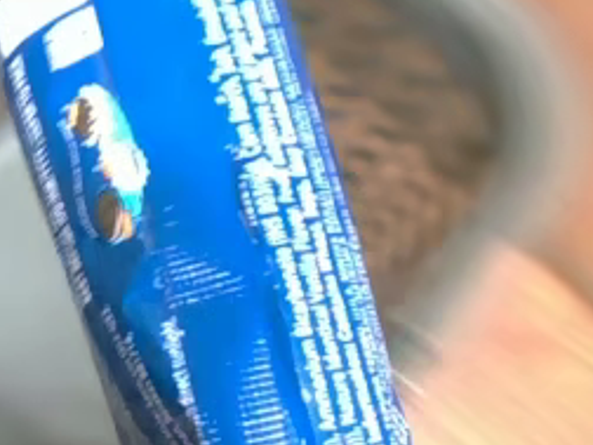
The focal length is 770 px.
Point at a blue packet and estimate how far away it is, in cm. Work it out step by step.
Position in the image: (158, 83)
Opposite edges: (82, 315), (353, 234)
Size in the image = sqrt((353 - 82)**2 + (315 - 234)**2) = 283 px
Real size ~ 3.5 cm
Depth = focal length * real size / size in the image = 770 * 3.5 / 283 = 9.5 cm
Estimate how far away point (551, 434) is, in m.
0.597
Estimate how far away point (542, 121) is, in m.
0.319
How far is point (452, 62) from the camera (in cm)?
34.9
